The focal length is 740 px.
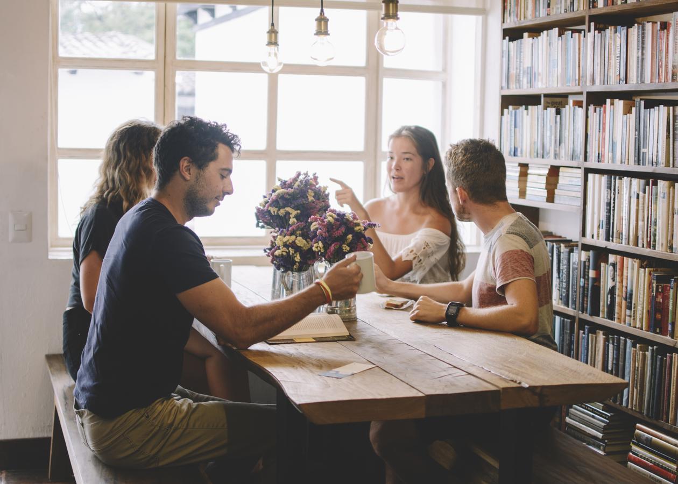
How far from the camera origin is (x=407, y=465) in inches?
96.6

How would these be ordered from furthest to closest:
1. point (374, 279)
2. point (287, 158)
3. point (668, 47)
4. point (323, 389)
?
point (287, 158) → point (668, 47) → point (374, 279) → point (323, 389)

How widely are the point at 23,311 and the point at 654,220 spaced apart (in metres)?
2.74

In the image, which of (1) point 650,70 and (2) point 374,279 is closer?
(2) point 374,279

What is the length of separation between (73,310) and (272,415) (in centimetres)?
104

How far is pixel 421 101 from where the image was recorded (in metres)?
4.23

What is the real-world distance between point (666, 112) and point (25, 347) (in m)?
2.91

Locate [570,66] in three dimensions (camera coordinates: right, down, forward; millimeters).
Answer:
(1060, -804, 3406)

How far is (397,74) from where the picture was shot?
410cm

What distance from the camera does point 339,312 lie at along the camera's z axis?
8.22 feet

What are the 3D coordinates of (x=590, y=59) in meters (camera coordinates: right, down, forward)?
(1.10, -0.80, 3.25)

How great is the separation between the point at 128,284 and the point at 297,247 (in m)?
0.62

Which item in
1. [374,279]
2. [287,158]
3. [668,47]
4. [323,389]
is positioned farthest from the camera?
[287,158]

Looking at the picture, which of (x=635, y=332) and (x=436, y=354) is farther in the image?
(x=635, y=332)

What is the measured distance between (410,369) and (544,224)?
2.28 metres

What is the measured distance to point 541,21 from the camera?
355cm

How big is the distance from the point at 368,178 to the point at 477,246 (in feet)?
2.52

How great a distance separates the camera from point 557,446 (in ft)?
7.58

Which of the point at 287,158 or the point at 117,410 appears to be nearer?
the point at 117,410

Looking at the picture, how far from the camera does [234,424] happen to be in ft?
6.95

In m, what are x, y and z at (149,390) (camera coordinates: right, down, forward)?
(-0.52, 0.41, 2.03)

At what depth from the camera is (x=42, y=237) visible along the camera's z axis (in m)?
3.35

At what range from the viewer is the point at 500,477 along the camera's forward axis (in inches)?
75.5
